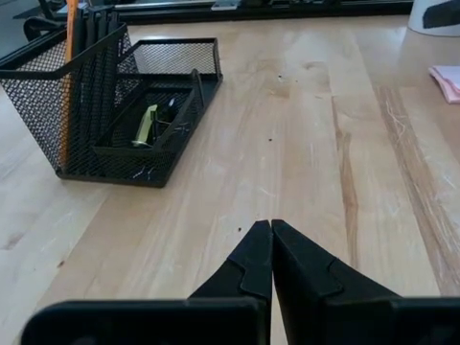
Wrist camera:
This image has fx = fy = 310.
To sit in the horizontal centre of the image, should the organizer at pixel (83, 99) move right or left?
right
The gripper's maximum opening is 9 cm. Is the organizer at pixel (83, 99) too wide to go between the fingers? (yes/no)
Yes
